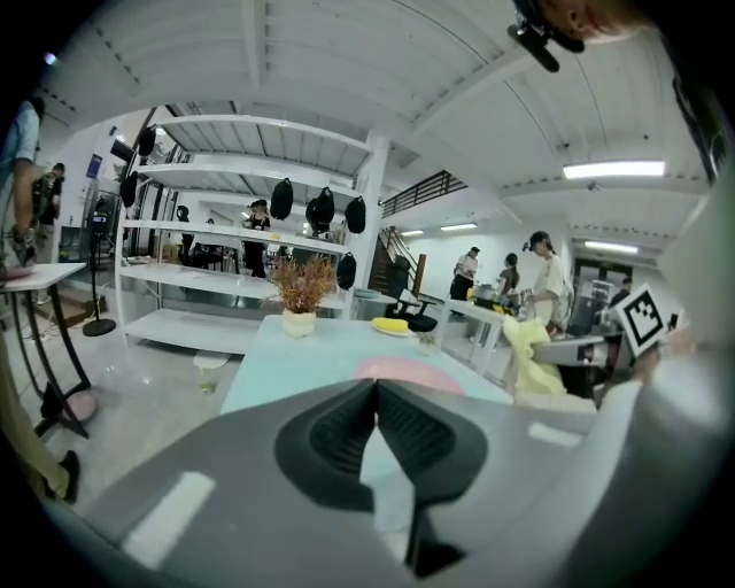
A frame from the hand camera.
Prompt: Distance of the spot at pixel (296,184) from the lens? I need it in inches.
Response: Approximately 42.0 inches.

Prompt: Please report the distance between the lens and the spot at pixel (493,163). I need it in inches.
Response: Close to 78.9 inches.

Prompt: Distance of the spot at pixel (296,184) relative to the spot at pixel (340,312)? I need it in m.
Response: approx 1.025 metres

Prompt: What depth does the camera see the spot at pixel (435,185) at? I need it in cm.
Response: Around 430.4 centimetres.

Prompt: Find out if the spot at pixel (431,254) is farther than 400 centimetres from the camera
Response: yep

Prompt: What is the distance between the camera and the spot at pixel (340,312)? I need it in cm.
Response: Around 135.7 centimetres.

